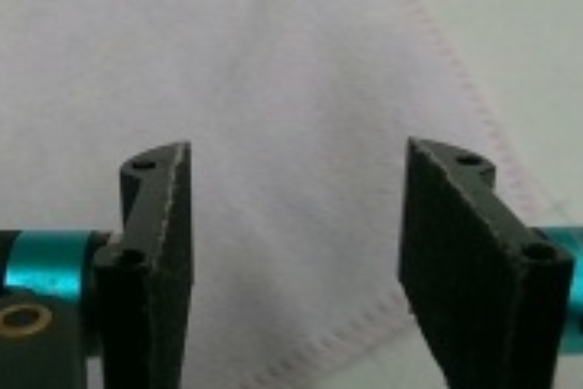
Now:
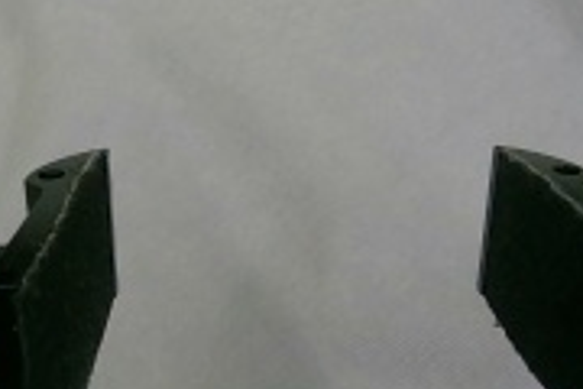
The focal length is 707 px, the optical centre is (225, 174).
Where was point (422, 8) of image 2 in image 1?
out of view
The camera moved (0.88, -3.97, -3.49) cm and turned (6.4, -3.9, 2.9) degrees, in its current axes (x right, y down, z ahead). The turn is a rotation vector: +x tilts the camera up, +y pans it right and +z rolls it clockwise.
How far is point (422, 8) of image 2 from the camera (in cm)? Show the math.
Match in image 1: out of view, so can't triangulate
Depth ≈ 23.6 cm
